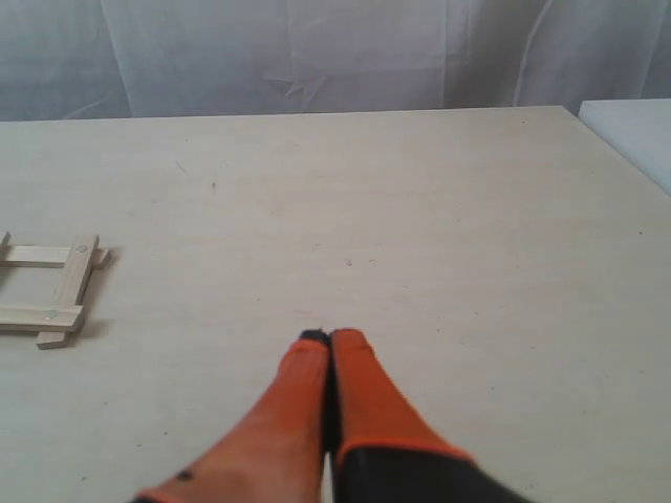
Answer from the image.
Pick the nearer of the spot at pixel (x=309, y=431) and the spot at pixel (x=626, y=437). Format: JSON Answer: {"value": "spot at pixel (x=309, y=431)"}
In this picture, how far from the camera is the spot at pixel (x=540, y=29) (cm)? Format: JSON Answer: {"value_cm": 71.5}
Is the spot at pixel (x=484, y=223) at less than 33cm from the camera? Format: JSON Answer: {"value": false}
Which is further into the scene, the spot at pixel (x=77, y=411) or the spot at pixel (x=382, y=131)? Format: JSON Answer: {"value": "spot at pixel (x=382, y=131)"}
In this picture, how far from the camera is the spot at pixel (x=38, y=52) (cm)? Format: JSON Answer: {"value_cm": 72.2}
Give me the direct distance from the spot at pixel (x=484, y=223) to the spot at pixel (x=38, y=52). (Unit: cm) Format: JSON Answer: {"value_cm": 64.9}
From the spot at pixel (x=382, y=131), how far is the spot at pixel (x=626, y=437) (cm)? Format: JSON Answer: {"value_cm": 42.2}
